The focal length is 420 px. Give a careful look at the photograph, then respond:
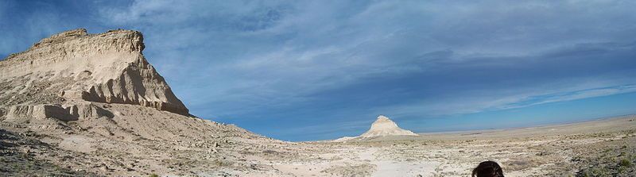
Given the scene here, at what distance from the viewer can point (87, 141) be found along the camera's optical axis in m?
25.0

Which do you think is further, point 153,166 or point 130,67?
point 130,67

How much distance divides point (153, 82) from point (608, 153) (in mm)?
36969

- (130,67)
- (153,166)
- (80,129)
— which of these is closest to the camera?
(153,166)

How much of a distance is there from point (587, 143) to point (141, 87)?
1529 inches

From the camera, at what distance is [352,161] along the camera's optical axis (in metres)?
30.8

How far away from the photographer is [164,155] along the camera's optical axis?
25500 millimetres

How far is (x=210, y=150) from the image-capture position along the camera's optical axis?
29.5 meters

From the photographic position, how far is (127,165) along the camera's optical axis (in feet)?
68.6

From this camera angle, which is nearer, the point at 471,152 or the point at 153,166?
the point at 153,166

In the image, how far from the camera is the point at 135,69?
131 feet

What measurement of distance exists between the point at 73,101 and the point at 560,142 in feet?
137

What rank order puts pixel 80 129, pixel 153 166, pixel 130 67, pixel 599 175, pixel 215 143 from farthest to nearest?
pixel 130 67 > pixel 215 143 > pixel 80 129 > pixel 153 166 > pixel 599 175

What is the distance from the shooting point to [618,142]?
92.3 ft

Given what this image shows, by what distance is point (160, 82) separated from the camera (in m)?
42.7

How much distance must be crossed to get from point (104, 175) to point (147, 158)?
5193mm

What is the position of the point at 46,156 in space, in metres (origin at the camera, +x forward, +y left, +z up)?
(19.66, 12.57, -3.17)

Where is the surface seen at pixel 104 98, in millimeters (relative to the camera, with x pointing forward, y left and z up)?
(34906, 17552, -784)

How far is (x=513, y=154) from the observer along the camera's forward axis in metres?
31.1

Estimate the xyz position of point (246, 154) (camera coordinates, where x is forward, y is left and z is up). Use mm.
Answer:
(30828, 5225, -4792)

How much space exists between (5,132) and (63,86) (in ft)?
48.7

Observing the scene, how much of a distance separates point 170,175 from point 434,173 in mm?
14168

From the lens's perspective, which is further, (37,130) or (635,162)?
(37,130)
